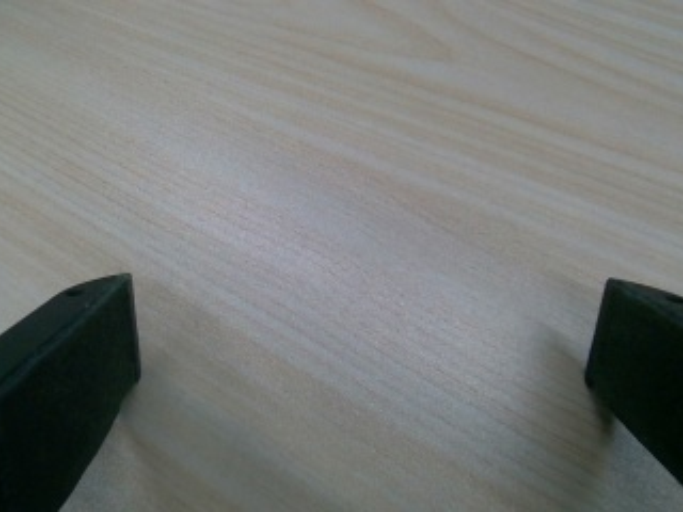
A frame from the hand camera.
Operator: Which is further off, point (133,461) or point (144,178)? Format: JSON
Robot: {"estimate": "point (144,178)"}
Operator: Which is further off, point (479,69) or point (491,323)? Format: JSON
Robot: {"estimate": "point (479,69)"}
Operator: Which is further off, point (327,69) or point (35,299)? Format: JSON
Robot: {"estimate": "point (327,69)"}
